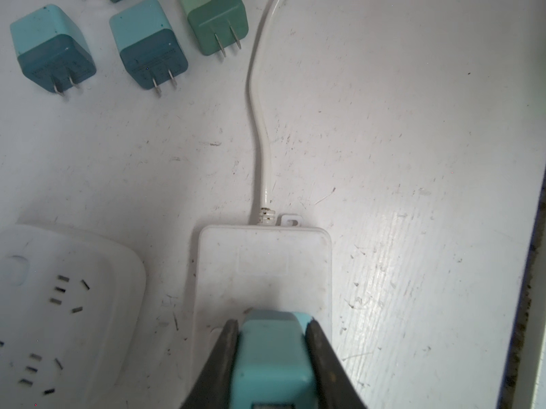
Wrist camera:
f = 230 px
Query: Measured from the camera, is the spot at 440,300 farther than the spot at 491,20?
Result: No.
Query: What's the distance from my viewpoint to the spot at 346,263? (Unit: centimetres) Don't use digits.
Result: Sixteen centimetres.
Query: How far is the spot at 289,84 located from the spot at 440,300? (Unit: centimetres) Don't use digits.
Result: Eighteen centimetres.
Query: How much distance separates the camera from the spot at 160,141? (Unit: centimetres) Don't use digits.
Result: Eighteen centimetres.
